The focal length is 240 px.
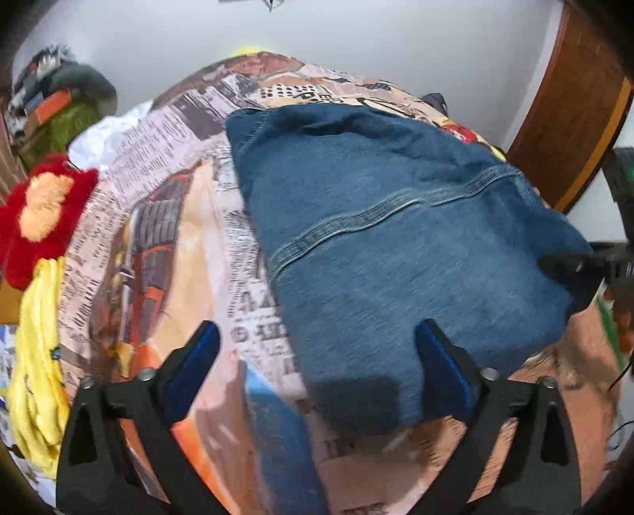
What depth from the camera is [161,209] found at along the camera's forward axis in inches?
9.28

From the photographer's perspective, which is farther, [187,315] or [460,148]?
[187,315]

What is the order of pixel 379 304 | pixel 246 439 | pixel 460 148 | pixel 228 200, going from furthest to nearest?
1. pixel 228 200
2. pixel 460 148
3. pixel 246 439
4. pixel 379 304

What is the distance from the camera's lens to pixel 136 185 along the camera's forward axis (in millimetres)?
276

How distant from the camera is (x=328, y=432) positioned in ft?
0.44

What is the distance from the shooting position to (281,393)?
0.16 m

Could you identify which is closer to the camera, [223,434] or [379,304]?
[379,304]

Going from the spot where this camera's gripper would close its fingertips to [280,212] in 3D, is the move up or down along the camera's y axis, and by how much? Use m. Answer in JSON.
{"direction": "up", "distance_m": 0.063}

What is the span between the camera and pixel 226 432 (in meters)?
0.14

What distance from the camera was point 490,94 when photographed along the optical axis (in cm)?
118.8

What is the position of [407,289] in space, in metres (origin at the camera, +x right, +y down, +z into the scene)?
(0.046, 0.018, 0.119)

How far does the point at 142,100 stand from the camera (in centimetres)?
92.9

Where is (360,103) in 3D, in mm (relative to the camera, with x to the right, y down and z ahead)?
(68, -245, 336)

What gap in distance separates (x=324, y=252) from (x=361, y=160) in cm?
8.6

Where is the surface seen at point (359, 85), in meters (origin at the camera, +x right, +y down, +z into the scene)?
(0.104, -0.434, 0.508)

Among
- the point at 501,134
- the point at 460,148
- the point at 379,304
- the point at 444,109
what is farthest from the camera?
the point at 501,134

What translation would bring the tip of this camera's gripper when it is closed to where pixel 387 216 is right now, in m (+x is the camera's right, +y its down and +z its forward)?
(0.042, -0.058, 0.012)

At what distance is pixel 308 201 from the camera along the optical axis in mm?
158

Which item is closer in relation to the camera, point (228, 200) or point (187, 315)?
point (187, 315)

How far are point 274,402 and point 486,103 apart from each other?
2.14 m

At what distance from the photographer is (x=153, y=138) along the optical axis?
1.062 feet

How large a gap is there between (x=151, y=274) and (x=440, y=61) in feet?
5.73

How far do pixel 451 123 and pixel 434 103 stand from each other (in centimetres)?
104.0

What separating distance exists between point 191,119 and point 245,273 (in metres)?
0.35

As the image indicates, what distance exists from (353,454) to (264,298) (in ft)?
0.47

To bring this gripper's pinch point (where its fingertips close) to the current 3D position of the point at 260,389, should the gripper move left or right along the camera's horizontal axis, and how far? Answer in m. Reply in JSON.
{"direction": "left", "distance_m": 0.044}

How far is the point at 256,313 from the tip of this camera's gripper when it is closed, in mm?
84
